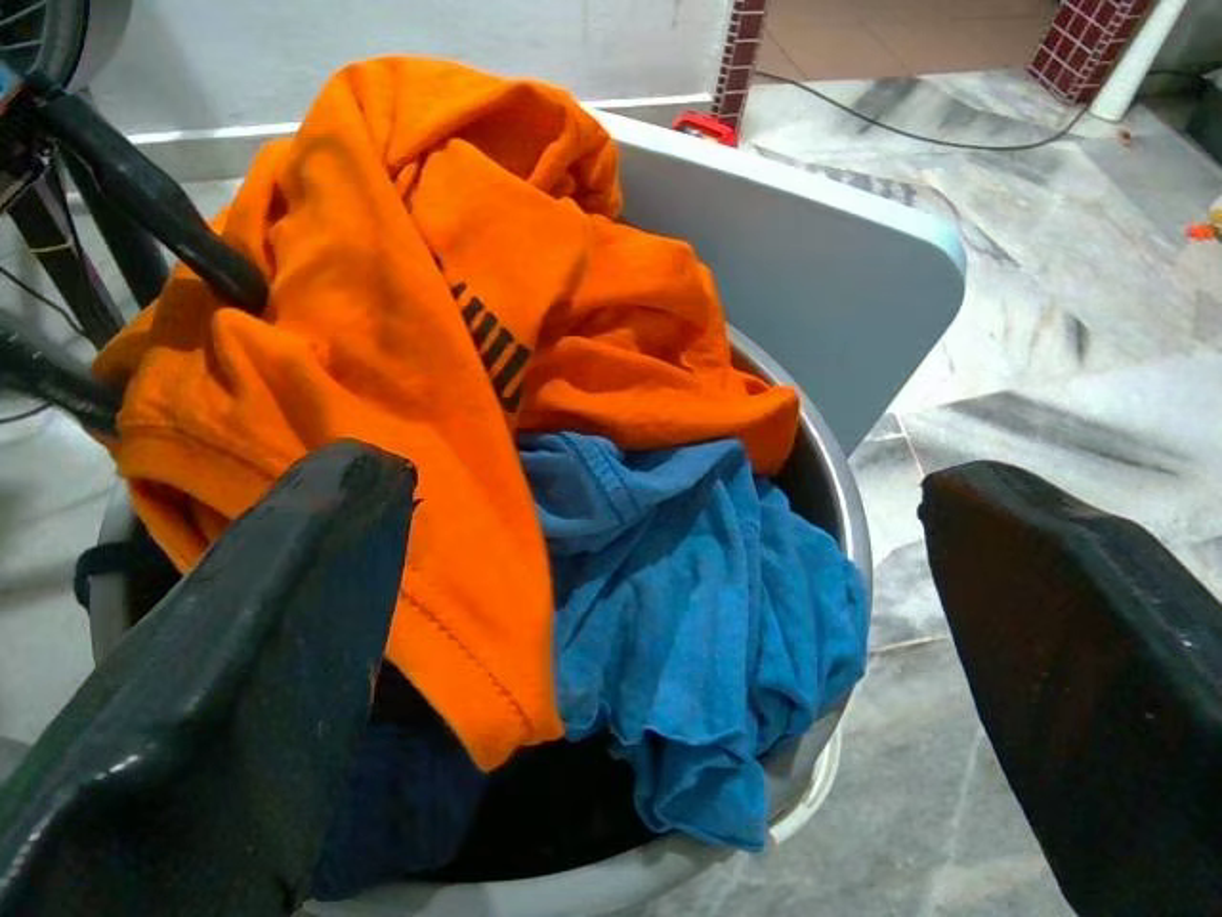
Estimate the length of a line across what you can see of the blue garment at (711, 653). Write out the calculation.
Real size: about 13.3 cm
Edge pixels: (680, 447), (742, 847)
Size in the image = sqrt((742 - 680)^2 + (847 - 447)^2) = 405 px
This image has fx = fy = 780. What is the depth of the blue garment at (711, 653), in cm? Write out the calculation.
Depth = focal length * real size / size in the image = 780 * 13.3 / 405 = 25.6 cm
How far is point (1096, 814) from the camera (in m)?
0.069
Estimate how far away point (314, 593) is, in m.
0.069
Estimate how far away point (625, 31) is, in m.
1.320
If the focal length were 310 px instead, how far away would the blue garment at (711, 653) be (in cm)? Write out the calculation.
Depth = focal length * real size / size in the image = 310 * 13.3 / 405 = 10.2 cm
